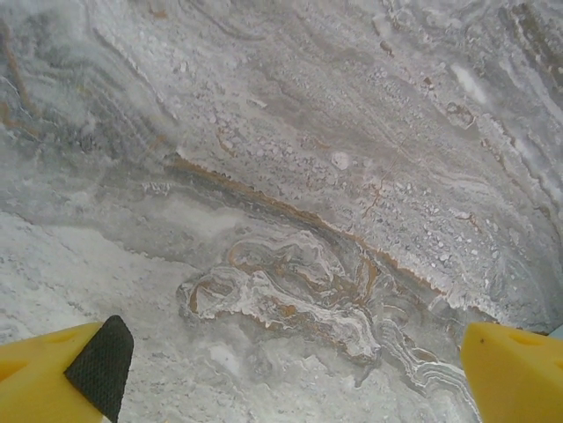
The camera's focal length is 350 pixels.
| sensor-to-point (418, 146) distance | 20.7 cm |
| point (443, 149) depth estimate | 21.2 cm |
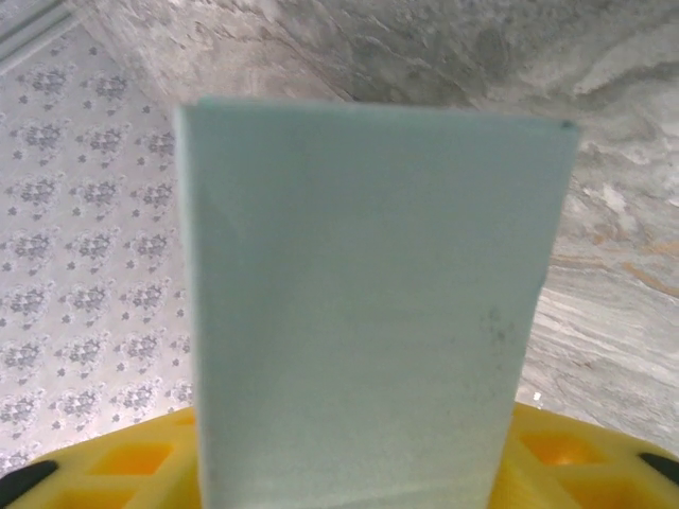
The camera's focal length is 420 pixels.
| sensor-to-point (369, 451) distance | 5.8 cm |
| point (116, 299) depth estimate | 68.0 cm |
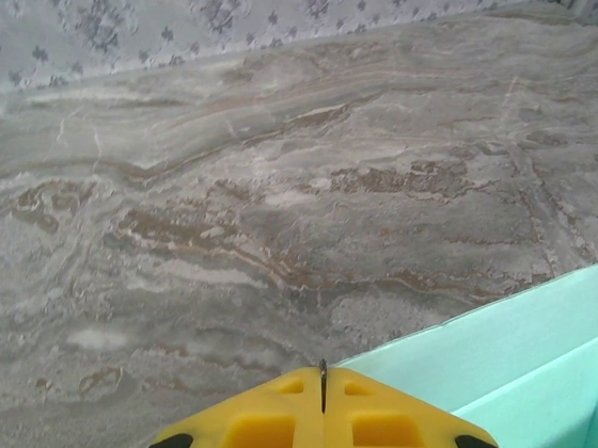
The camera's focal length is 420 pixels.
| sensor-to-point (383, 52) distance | 46.7 cm |
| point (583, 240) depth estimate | 31.0 cm |
